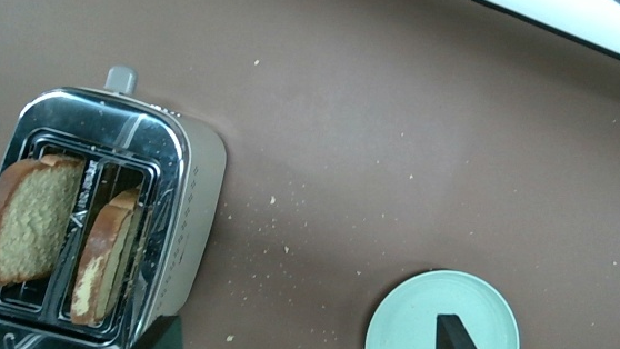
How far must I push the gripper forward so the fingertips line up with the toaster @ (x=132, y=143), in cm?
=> 20.6
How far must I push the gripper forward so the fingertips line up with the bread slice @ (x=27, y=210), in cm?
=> 17.6
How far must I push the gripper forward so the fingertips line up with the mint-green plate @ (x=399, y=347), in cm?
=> 37.6
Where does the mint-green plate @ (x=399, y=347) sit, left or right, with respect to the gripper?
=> right
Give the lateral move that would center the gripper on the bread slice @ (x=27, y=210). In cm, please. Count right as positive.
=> -23.7
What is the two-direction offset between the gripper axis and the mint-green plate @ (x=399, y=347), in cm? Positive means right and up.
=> 8.9, -21.4
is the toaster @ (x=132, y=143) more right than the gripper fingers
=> No.
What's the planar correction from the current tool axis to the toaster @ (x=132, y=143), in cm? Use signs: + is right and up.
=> -16.4, 5.9
